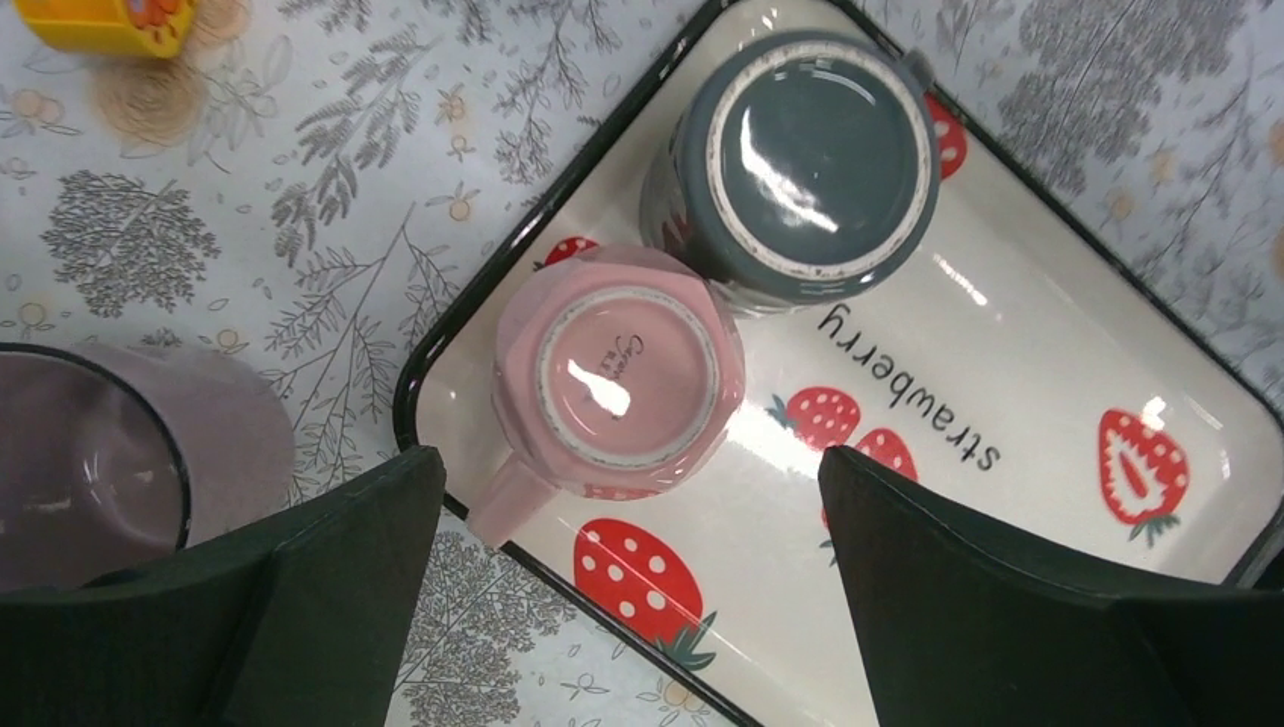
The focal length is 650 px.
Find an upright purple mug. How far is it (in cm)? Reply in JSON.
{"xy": [91, 470], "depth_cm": 22.7}
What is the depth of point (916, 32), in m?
0.290
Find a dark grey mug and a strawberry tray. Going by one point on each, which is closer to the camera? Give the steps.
Dark grey mug: at (809, 152), depth ≈ 19.6 cm
Strawberry tray: at (1045, 326), depth ≈ 30.0 cm
Comparison: 19.6 < 30.0
Closer to the camera: dark grey mug
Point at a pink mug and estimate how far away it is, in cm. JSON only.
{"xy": [621, 371], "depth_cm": 16.9}
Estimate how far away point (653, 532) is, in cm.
28.4
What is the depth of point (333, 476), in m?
0.270
